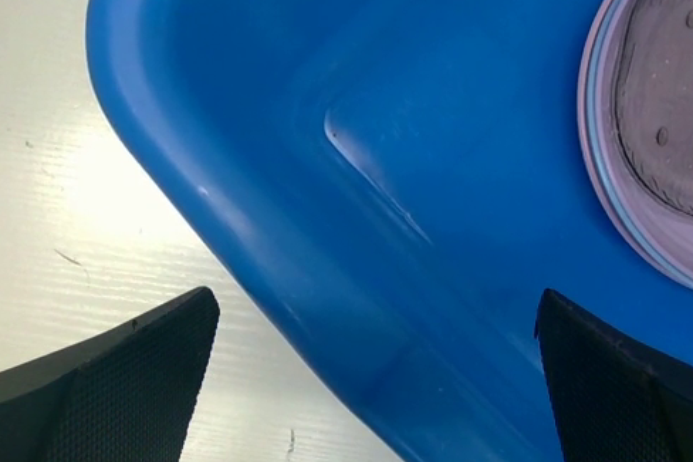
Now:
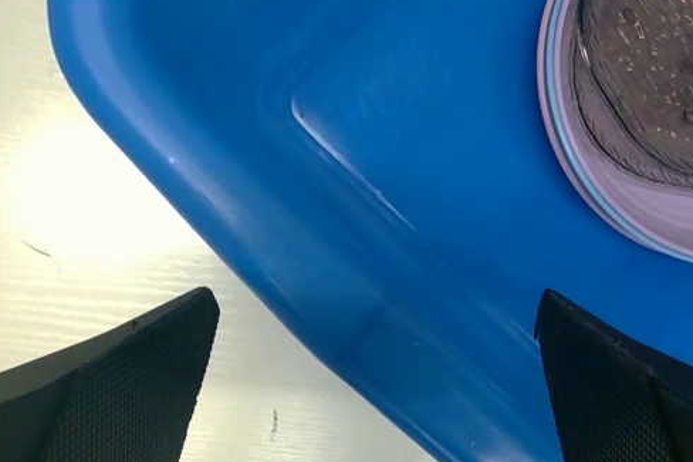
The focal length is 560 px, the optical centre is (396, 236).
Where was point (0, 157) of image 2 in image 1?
[37, 164]
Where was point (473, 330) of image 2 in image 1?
[498, 361]
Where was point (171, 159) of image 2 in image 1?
[198, 187]
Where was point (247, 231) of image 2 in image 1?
[271, 263]
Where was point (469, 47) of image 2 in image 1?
[507, 71]
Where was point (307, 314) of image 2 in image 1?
[328, 352]
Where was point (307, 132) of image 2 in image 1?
[339, 152]
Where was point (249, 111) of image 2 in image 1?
[281, 129]
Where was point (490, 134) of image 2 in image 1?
[525, 161]
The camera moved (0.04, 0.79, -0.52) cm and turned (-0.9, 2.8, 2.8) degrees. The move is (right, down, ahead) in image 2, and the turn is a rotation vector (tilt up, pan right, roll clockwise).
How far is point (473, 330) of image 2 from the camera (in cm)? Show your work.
Same point in image 1: (498, 361)
Lens distortion: small
Without the rotation = (498, 361) rotated by (0.9, -2.8, -2.8) degrees = (475, 346)
Disparity in y = 346 - 330 = 16 px
Pixels from centre = 346 - 236 = 110 px
Depth = (focal length × move down - pixels from centre × move ahead) / disparity = (560 × 0.79 - 110 × (-0.52)) / 16 = (442.4 - (-57.2)) / 16 = 499.6 / 16 = 31.2 cm
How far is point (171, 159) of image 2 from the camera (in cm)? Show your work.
Same point in image 1: (198, 187)
Lens distortion: small
Without the rotation = (198, 187) rotated by (0.9, -2.8, -2.8) degrees = (164, 188)
Disparity in y = 188 - 159 = 29 px
Pixels from centre = 188 - 236 = -48 px
Depth = (focal length × move down - pixels from centre × move ahead) / disparity = (560 × 0.79 - (-48) × (-0.52)) / 29 = (442.4 - 24.96) / 29 = 417.44 / 29 = 14.4 cm
